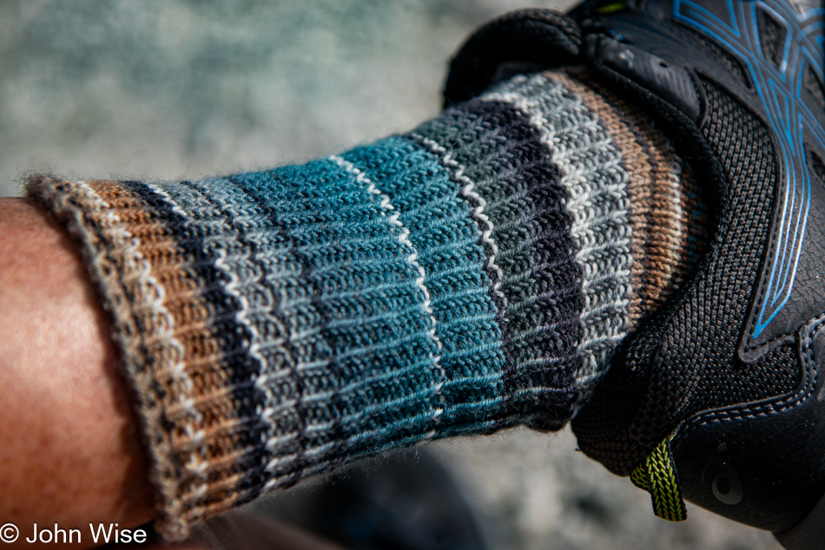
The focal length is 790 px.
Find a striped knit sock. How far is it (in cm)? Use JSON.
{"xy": [382, 286], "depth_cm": 19.7}
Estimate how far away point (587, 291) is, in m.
0.216
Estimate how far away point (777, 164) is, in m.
0.226
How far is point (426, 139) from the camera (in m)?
0.224
